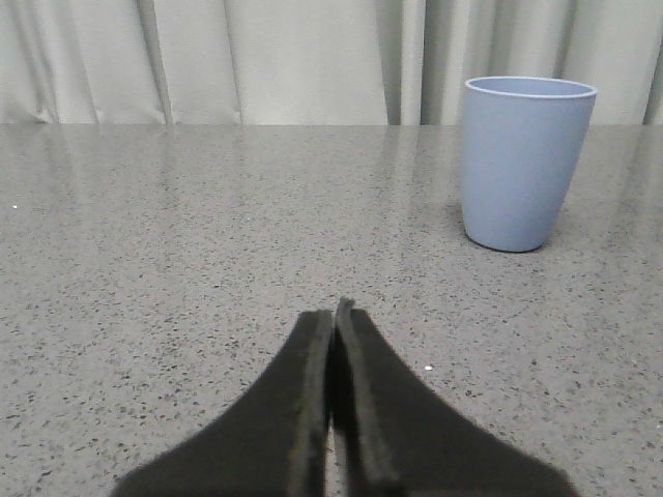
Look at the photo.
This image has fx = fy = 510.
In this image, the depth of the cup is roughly 0.29 meters.
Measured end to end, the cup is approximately 0.12 meters.
